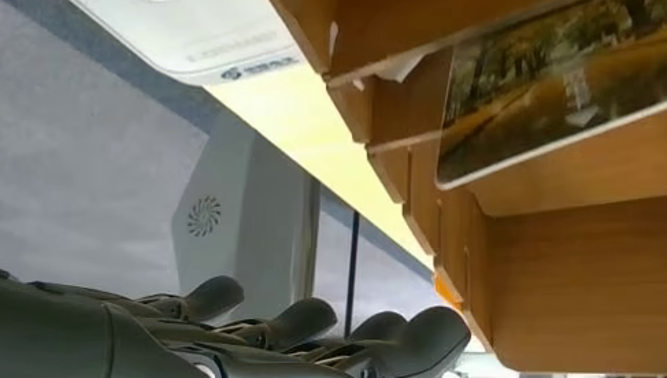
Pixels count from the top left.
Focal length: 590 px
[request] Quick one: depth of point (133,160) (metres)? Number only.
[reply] 2.214
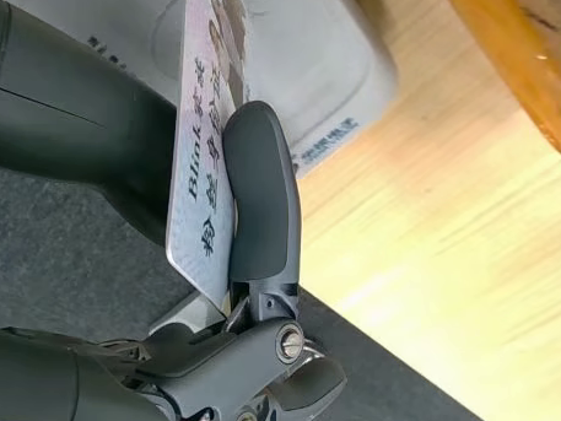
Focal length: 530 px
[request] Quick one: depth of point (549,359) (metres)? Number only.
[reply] 0.416
